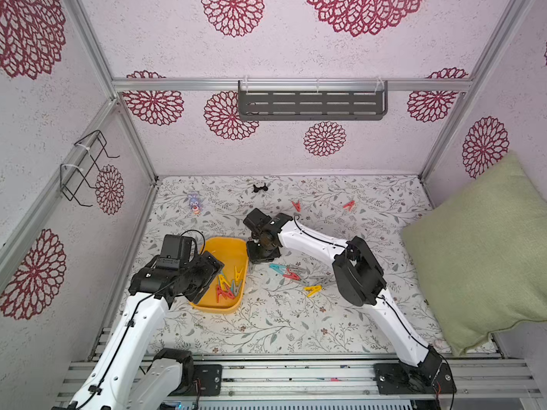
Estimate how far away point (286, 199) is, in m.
1.16
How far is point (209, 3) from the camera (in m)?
0.79
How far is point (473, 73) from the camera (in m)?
0.94
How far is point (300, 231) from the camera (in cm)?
69.9
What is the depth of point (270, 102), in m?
0.95
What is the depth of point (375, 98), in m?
0.95
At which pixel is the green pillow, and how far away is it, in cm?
(497, 250), 70.7 cm
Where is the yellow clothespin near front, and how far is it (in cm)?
(312, 290), 91.3 cm
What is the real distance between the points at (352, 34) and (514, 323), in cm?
88.3
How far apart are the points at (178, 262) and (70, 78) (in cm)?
61.0
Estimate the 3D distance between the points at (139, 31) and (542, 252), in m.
1.19
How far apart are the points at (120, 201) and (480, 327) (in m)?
1.17
